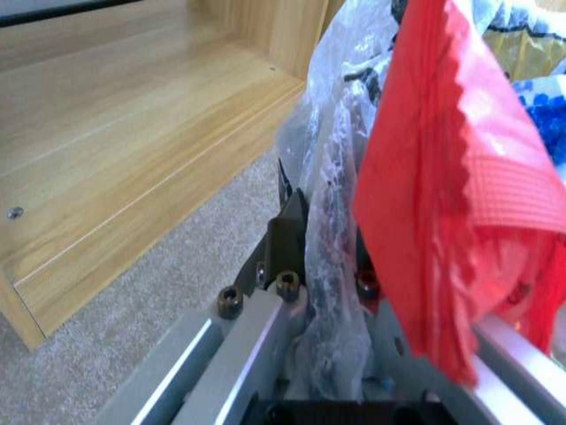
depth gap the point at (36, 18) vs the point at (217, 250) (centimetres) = 9.1
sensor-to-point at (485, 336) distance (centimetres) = 7.2
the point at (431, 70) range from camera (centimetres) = 7.4
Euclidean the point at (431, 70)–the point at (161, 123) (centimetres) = 44.8
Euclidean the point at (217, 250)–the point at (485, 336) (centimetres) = 41.6
